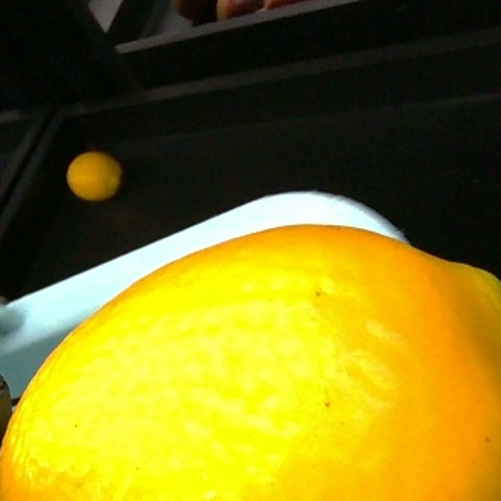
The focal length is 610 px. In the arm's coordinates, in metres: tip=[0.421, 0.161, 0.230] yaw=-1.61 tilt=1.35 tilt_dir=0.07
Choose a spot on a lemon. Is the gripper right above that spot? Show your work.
Lemon: at (252, 455)
Spot straight below the gripper: (239, 400)
Gap right in the picture ≈ 0.010 m
Gap up in the picture ≈ -0.025 m
Picture right, in the arm's axes = (cos(yaw), sin(yaw)) = (cos(-1.61), sin(-1.61)) = (-0.039, -0.999)
Picture up, in the arm's axes = (-sin(yaw), cos(yaw)) = (0.999, -0.039)
Move = gap right · picture right + gap up · picture up = 0.010 · (-0.039, -0.999) + (-0.025) · (0.999, -0.039) = (-0.025, -0.009) m
Goal = tip + move = (0.421, 0.161) + (-0.025, -0.009) = (0.396, 0.152) m
Length of the move = √((-0.025)² + (-0.009)²) = 0.027 m
Lined up (within 0.02 m)? 0.027 ≥ 0.02, so no
